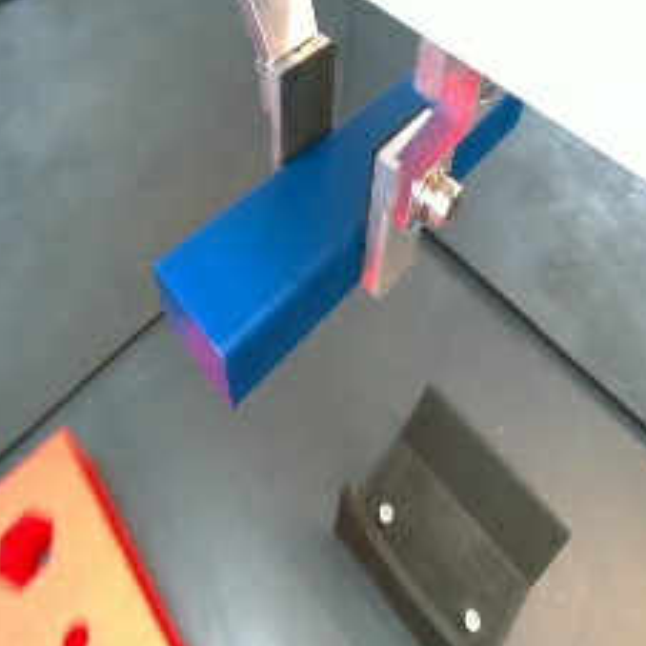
The distance between the lens and the point at <504, 267> is 41.7 cm.
A straight line from the point at <98, 292> to the point at <238, 18> would be 22.8 cm long.
Measured from the camera, the closer of the point at <238, 18> and the point at <535, 598> is the point at <535, 598>.
The point at <535, 598> and the point at <627, 470> sit about 11.8 cm from each other.
